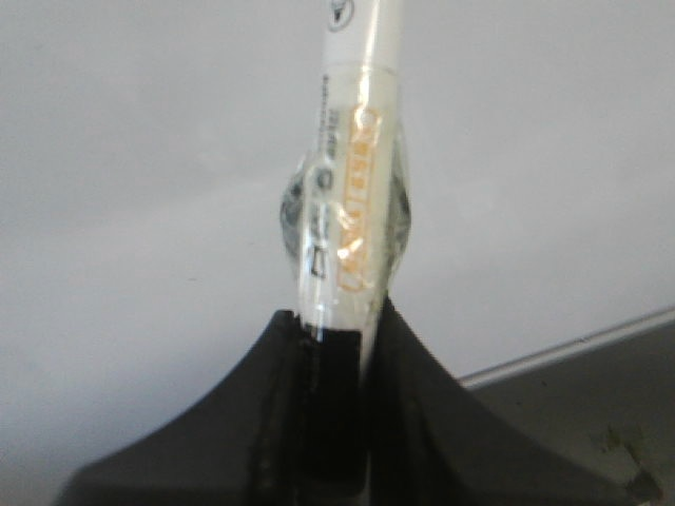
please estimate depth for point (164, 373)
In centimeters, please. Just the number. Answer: 37.4
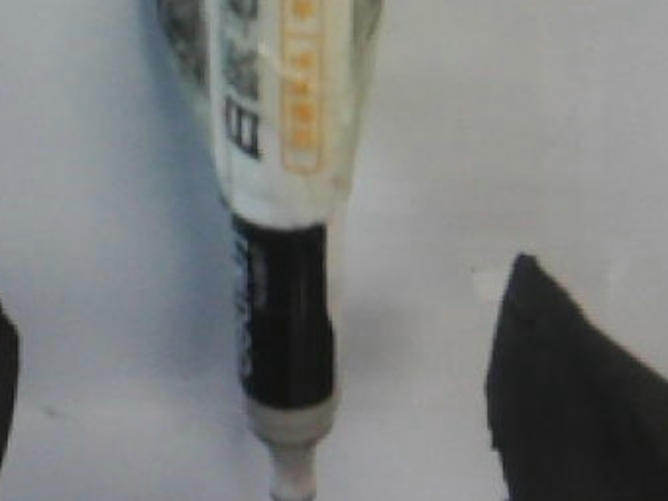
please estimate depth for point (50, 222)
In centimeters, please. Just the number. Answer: 14.3
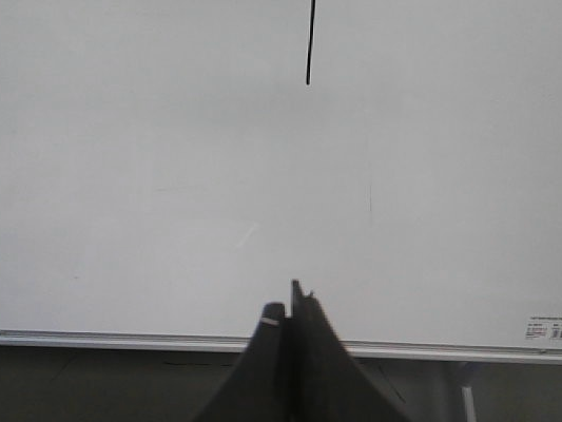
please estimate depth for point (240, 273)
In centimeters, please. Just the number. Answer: 47.6
